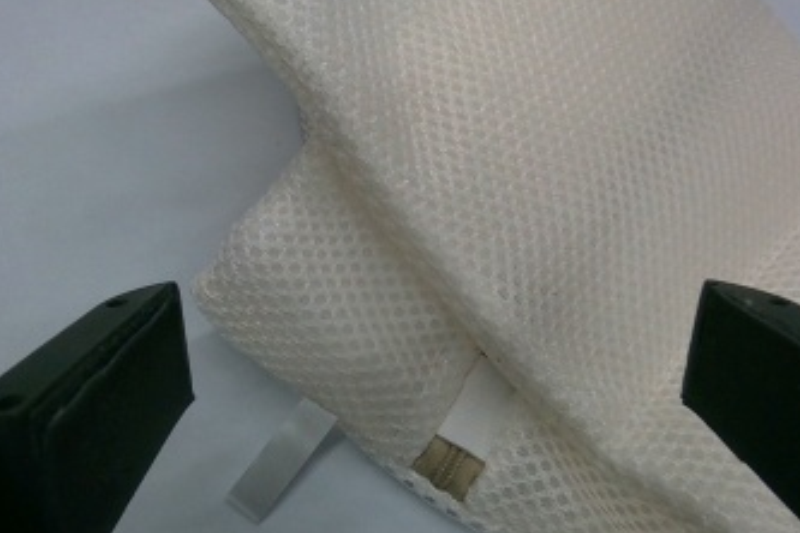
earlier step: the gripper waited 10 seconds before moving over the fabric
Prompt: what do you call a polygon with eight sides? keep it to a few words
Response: an octagon

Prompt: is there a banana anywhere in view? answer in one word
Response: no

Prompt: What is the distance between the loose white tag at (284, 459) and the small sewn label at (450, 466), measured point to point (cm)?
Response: Around 4.7 cm.

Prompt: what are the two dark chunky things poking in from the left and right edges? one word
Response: fingers

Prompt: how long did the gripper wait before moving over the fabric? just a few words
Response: 10 seconds

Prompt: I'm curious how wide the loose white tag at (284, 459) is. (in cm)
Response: Probably around 1.2 cm.

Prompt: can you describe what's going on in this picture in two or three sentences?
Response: a cream-white mesh fabric item lies folded over itself on a pale, plain surface. a short greyish strip sticks out near its lower left edge, and a white strip with a tan end sits on the mesh close by. two dark gripper fingers reach in from either side.

